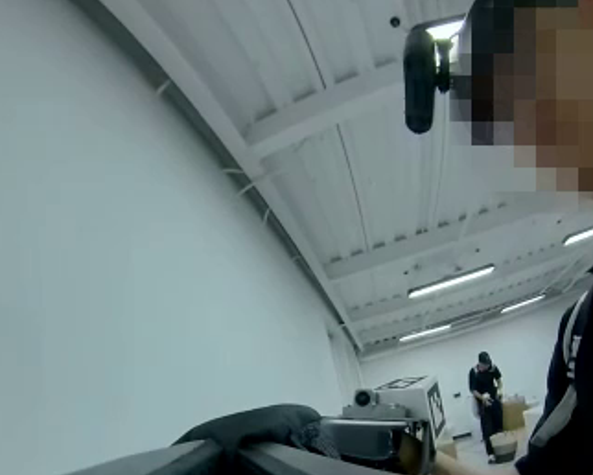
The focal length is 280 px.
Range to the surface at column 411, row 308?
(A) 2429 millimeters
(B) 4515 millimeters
(B)
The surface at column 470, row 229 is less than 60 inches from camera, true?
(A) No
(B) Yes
(A)
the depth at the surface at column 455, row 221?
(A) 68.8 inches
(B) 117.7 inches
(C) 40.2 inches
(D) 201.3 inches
(B)
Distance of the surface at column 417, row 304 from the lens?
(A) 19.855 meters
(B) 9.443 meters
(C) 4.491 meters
(C)
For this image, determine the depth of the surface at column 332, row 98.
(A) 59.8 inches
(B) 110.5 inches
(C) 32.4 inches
(A)
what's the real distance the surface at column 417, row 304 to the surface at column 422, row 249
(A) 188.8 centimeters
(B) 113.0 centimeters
(A)
